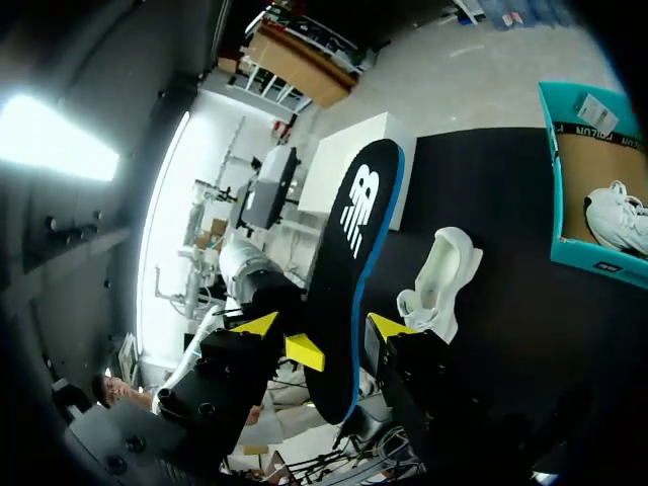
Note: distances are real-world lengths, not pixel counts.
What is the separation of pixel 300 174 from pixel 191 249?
2.297 metres

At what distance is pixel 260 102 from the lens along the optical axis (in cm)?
414.0

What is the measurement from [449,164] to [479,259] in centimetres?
26.2

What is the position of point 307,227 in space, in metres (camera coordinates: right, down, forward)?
(-0.161, -0.102, 1.860)

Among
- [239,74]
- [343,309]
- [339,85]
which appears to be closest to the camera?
[343,309]

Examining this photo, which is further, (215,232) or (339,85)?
(215,232)

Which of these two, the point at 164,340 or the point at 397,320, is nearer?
the point at 397,320

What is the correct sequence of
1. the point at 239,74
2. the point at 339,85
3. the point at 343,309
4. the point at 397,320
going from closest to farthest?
the point at 343,309, the point at 397,320, the point at 339,85, the point at 239,74

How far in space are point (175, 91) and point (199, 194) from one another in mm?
4051

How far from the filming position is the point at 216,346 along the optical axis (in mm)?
68

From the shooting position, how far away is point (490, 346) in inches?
11.17

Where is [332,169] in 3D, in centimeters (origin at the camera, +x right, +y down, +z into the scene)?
(2.2, -22.3, 66.6)

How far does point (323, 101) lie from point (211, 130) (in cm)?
258.4

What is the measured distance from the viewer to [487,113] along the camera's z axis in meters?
1.000

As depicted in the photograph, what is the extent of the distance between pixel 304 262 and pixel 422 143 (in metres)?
2.183

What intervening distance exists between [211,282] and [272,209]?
327.8 centimetres

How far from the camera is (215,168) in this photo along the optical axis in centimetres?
405.2

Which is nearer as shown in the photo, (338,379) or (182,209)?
(338,379)

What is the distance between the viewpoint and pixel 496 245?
0.334 meters

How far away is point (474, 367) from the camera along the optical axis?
0.295m

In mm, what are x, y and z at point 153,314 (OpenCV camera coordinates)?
(-3994, 1749, 3547)

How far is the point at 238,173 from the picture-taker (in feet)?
12.724

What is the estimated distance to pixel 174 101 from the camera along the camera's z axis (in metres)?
3.062
